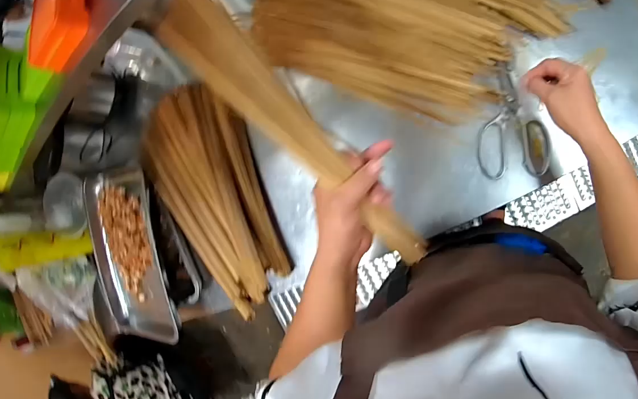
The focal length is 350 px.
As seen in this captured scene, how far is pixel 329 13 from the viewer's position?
0.521 meters

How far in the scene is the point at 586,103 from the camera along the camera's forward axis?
0.929 ft

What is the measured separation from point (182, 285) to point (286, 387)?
0.568m

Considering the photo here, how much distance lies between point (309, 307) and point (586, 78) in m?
0.404

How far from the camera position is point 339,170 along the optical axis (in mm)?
360

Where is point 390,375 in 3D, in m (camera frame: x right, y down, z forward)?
(0.046, 0.129, 0.229)

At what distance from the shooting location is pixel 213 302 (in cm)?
75.3

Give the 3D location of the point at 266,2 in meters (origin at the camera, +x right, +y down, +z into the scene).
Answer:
(-0.111, -0.356, 0.573)

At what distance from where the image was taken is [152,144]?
0.692 m

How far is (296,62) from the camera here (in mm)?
592

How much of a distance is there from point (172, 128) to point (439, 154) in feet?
1.653

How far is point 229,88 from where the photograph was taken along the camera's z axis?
35.3cm

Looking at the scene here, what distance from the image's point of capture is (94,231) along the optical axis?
78.8 cm

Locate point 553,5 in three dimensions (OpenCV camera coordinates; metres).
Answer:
(0.358, -0.299, 0.393)

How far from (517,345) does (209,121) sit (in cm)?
58.9

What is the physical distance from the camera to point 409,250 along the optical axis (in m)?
0.369
